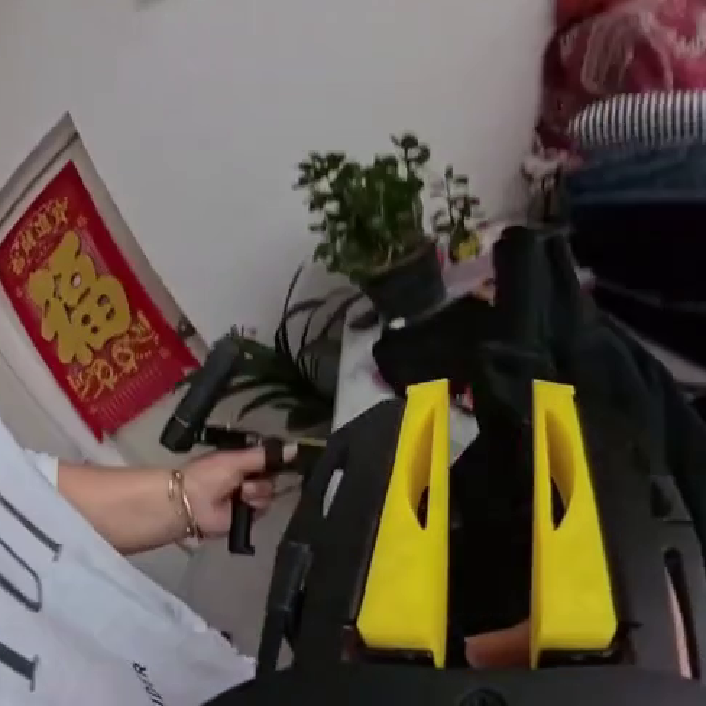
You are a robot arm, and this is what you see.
Between the surface at (206, 229) and the surface at (414, 304), how far is it? I need it in m. Number only.
Answer:
0.85
camera to the surface at (206, 229) distance pls
I need it in m. Number only.
Answer:
1.34
how far away is the surface at (141, 430) from the camera in this shot
I need it in m. Number only.
Answer:
1.80
What is the true 3D distance from the surface at (253, 371) to the surface at (663, 67)? I need it in m. Number only.
Answer:
1.37
Depth estimate for the surface at (663, 67), please. I need it in m. Number only.
Answer:
0.60
hey which is further back, the surface at (268, 363) or the surface at (103, 359)
Answer:
surface at (103, 359)
Work out how far the surface at (253, 371) is from the camera's viewpoint. I need it in m. Number only.
Answer:
1.28
